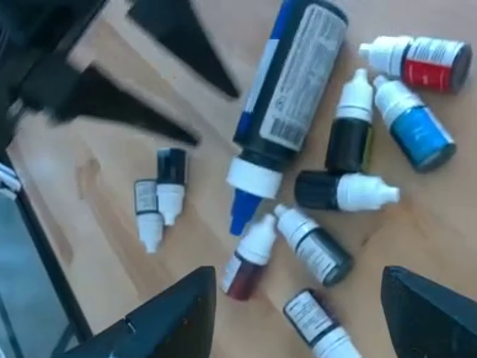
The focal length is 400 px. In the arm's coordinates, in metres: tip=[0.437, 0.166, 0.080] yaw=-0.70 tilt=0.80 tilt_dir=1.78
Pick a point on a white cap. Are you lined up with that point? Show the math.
White cap: at (365, 192)
Spot straight below the gripper: (417, 279)
Error right in the picture ≈ -0.016 m
Error up in the picture ≈ 0.038 m
Picture right, in the arm's axes = (cos(yaw), sin(yaw)) = (cos(-0.70), sin(-0.70)) = (0.765, -0.644)
Picture up, in the arm's axes = (-sin(yaw), cos(yaw)) = (0.644, 0.765)
Move = error right · picture right + error up · picture up = -0.016 · (0.765, -0.644) + 0.038 · (0.644, 0.765) = (0.012, 0.039) m
Goal = tip + move = (0.437, 0.166) + (0.012, 0.039) = (0.449, 0.205) m
Distance to move = √(0.012² + 0.039²) = 0.041 m
Lined up (within 0.02 m)? 0.041 ≥ 0.02, so no
